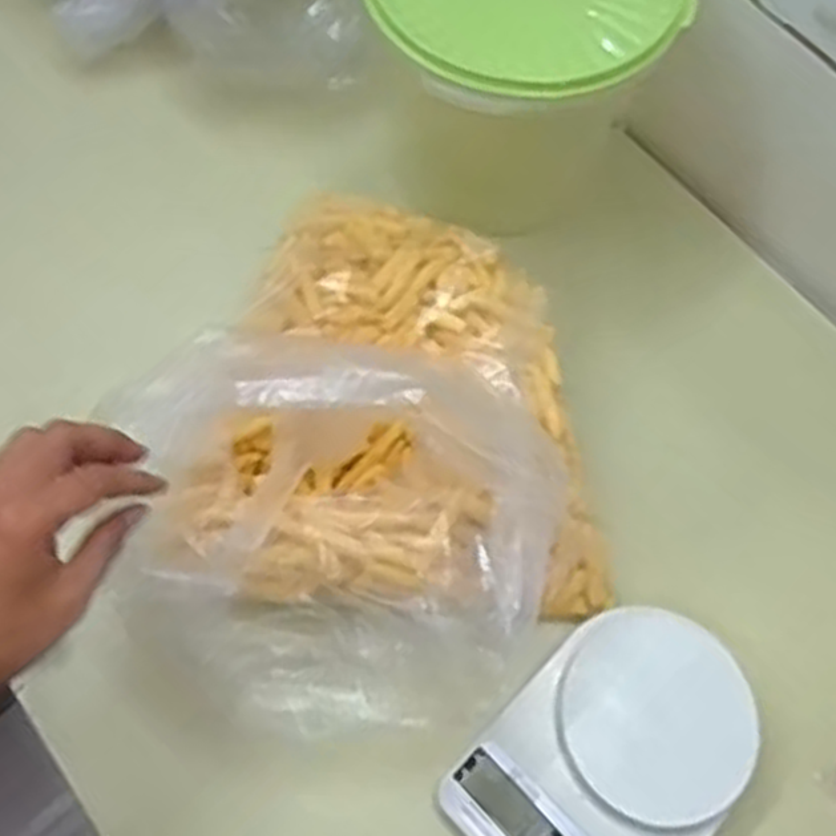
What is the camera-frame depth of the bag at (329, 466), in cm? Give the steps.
Edge pixels: (357, 200), (357, 729)
Real span across the view ≈ 32.3 cm
Span in pixels = 729 - 200 = 529 px
Focal length ≈ 1030 px
Depth = focal length · real span / span in pixels = 1030 · 32.3 / 529 = 62.9 cm
